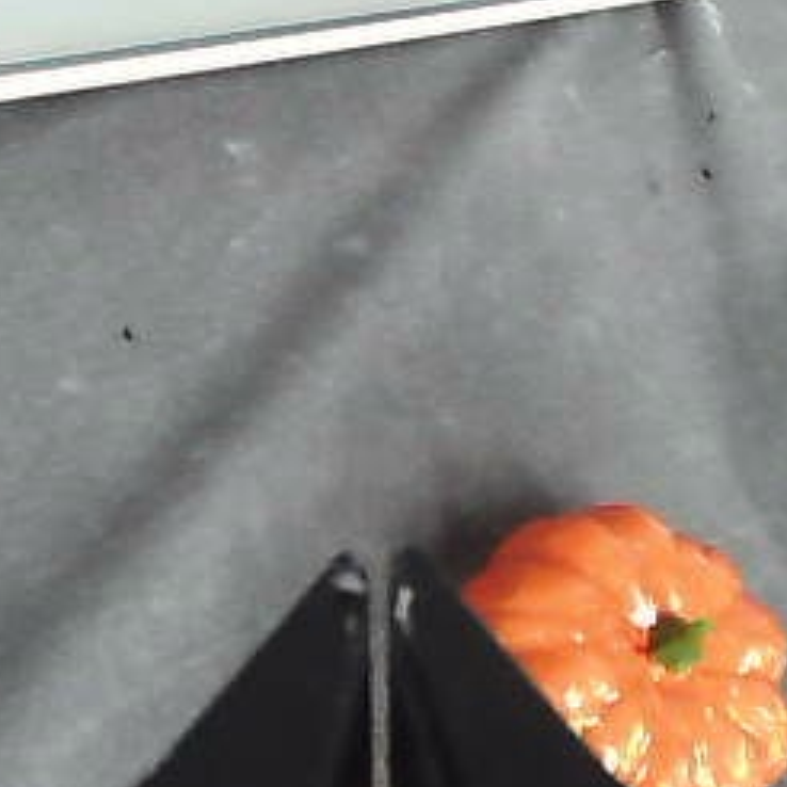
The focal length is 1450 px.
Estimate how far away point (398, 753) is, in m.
0.098
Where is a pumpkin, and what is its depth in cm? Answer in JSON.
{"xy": [625, 615], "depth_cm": 34.2}
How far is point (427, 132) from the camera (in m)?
0.455
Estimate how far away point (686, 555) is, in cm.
35.8
